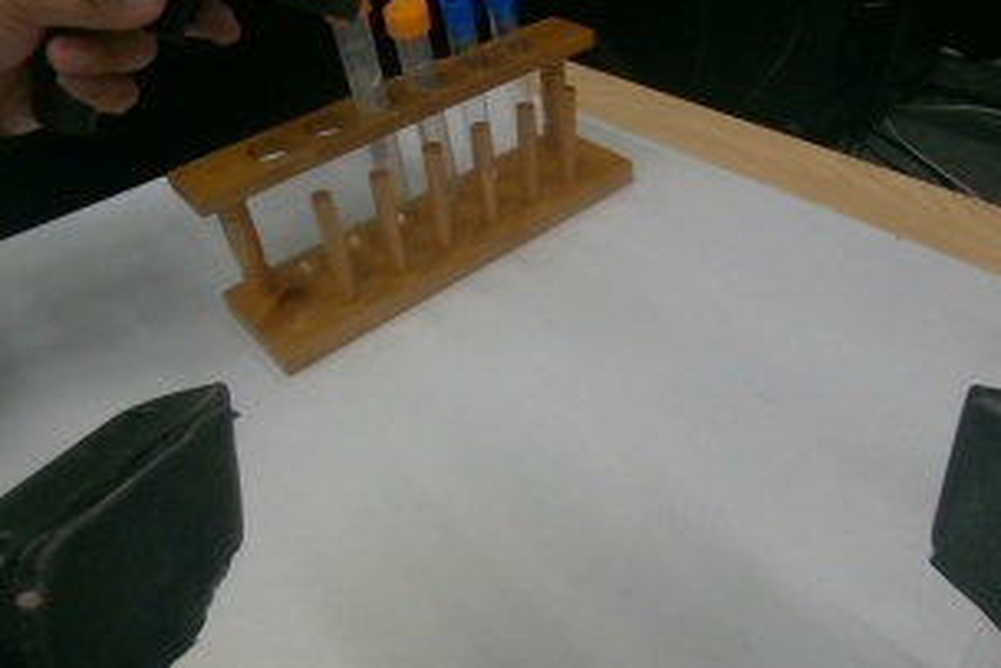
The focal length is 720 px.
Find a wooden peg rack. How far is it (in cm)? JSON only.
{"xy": [311, 301], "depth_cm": 35.9}
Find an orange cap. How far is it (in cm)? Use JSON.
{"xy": [403, 11], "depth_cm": 33.2}
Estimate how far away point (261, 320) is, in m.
0.352
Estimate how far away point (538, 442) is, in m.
0.304
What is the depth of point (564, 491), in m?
0.284
